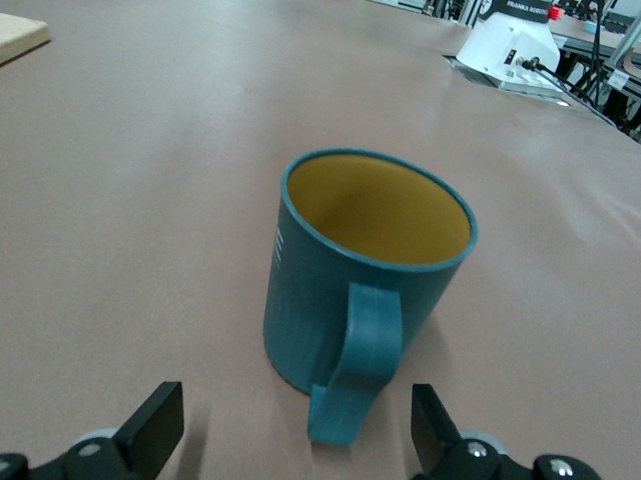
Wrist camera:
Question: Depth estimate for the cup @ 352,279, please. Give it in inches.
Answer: 5.1 in.

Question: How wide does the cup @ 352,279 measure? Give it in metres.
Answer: 0.068 m.

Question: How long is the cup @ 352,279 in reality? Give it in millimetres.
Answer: 118 mm.

